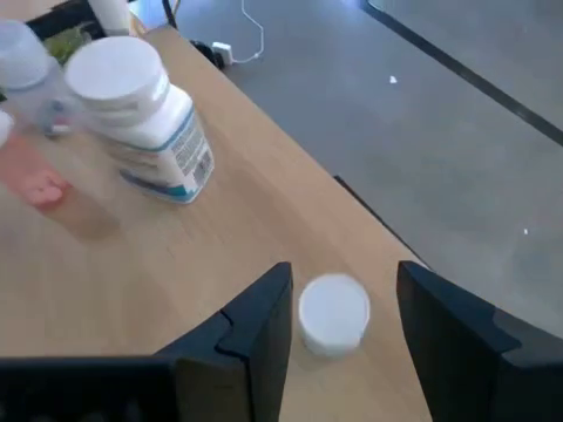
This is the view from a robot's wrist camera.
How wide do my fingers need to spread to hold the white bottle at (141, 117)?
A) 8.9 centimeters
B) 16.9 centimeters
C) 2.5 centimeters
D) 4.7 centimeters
D
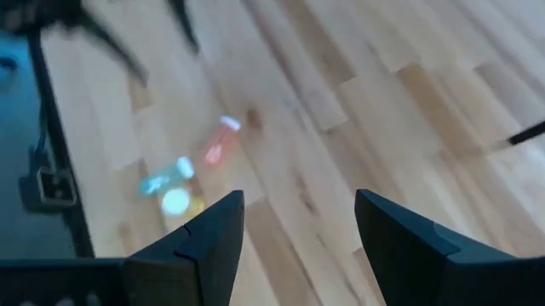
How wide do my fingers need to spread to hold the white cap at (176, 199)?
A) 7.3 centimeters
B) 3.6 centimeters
B
